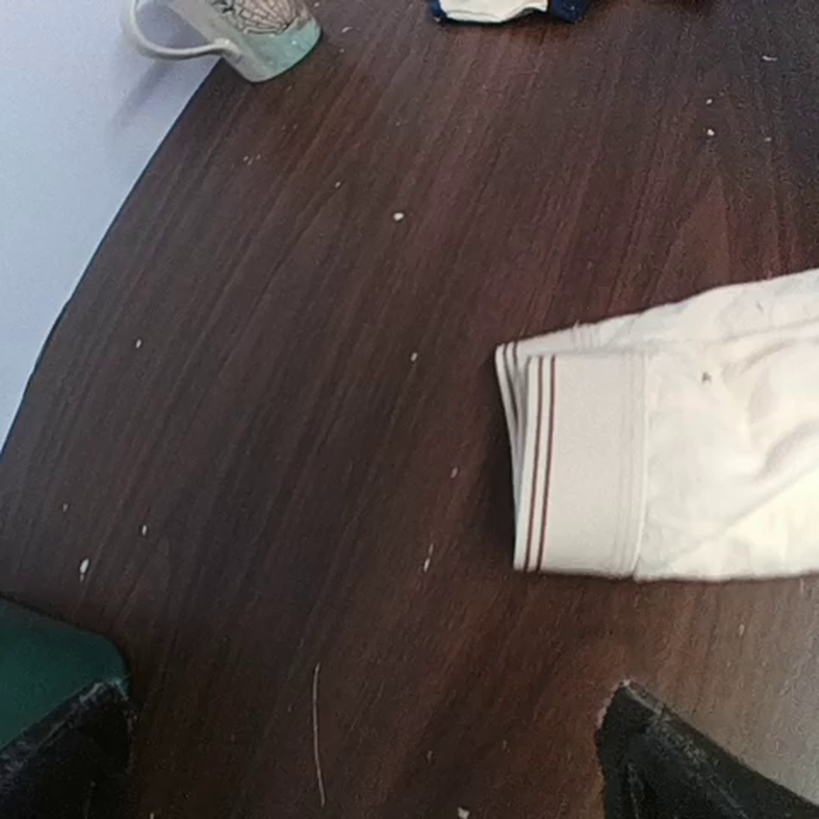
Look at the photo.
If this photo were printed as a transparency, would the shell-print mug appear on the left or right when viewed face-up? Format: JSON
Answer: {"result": "left"}
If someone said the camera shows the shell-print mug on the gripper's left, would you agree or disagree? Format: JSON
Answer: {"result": "agree"}
